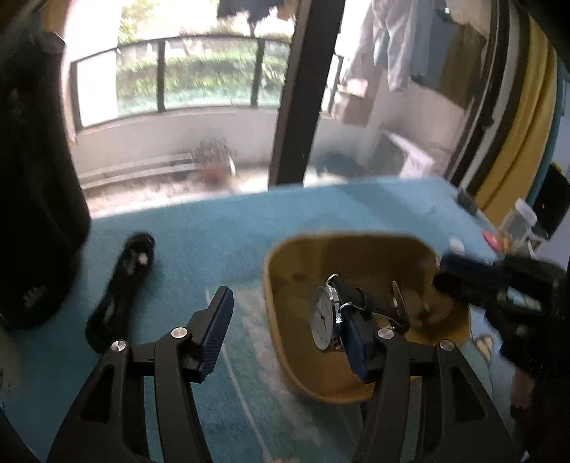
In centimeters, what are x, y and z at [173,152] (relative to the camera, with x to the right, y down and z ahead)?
(-83.1, -61.4, 145.0)

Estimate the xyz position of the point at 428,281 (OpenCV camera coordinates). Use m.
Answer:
(0.138, 0.046, 0.171)

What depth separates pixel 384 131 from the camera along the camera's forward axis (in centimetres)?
189.4

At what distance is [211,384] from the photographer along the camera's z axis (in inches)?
4.66

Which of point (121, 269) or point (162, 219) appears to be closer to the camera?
point (121, 269)

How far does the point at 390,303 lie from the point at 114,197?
67.96 inches

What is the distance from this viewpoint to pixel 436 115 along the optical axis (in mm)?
1340

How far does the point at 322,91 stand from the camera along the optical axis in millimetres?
324

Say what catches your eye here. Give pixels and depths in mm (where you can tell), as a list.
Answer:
- small jar (524, 217)
- tall black cylinder (32, 178)
- coiled black cable (121, 292)
- white-faced watch (322, 317): 104 mm
- yellow bowl (342, 239): 164 mm

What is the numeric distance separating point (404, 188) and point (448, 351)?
0.373 metres

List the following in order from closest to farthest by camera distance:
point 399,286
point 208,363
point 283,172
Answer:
1. point 208,363
2. point 399,286
3. point 283,172

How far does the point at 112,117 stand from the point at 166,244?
173.3 cm

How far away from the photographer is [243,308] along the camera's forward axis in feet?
0.551

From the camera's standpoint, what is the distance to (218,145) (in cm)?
152.6

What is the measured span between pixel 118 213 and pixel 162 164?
152.7 cm

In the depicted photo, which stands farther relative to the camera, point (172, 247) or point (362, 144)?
point (362, 144)

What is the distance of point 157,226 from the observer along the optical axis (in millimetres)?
214

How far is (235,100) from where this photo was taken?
4.795ft
